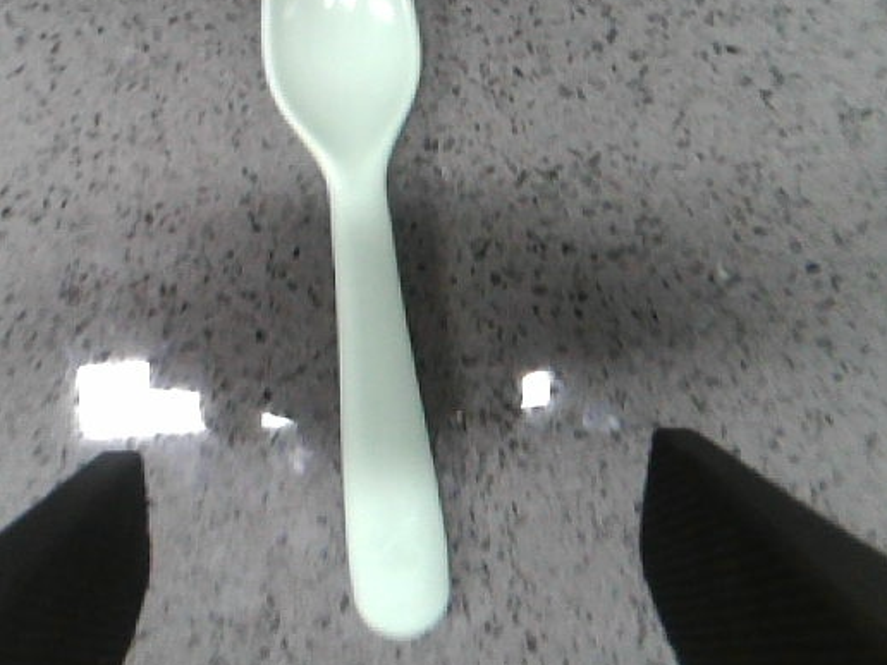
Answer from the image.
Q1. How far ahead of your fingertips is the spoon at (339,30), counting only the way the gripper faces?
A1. 3.1 in in the pointing direction.

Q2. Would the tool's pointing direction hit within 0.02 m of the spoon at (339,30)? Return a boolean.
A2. False

